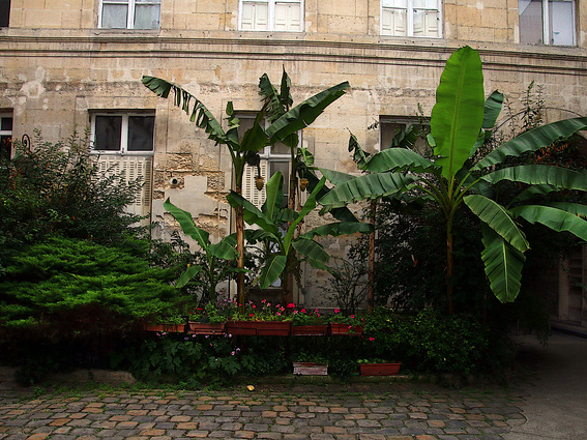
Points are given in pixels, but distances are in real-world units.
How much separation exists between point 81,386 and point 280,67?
686cm

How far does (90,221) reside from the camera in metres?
7.11

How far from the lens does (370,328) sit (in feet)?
21.7

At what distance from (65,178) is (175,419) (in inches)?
173

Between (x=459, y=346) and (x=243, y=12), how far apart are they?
7.79m

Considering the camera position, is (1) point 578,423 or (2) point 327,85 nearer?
(1) point 578,423

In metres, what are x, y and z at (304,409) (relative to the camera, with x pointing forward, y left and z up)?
(5.51, -0.14, -2.31)

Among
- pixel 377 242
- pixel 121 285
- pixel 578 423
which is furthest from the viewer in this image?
pixel 377 242

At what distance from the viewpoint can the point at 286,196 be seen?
30.8ft

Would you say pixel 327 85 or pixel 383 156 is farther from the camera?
pixel 327 85

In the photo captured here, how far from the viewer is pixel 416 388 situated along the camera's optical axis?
6.39m

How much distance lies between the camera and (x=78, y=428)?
4.79m

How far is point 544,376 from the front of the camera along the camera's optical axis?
714 centimetres

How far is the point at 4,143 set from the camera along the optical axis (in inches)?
375

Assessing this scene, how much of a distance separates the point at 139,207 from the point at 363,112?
16.6 feet

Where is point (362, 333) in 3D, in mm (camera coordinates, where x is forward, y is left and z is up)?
(6641, -1017, -1670)

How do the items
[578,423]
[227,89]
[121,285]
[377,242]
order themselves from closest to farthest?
[578,423] → [121,285] → [377,242] → [227,89]

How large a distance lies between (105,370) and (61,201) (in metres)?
2.71

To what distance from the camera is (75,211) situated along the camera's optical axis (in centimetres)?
701

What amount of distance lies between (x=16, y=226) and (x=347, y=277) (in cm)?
538

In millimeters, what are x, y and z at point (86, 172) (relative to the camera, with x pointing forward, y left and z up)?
(7535, 3492, 804)

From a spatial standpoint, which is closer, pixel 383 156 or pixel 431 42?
pixel 383 156

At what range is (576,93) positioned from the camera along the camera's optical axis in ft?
32.6
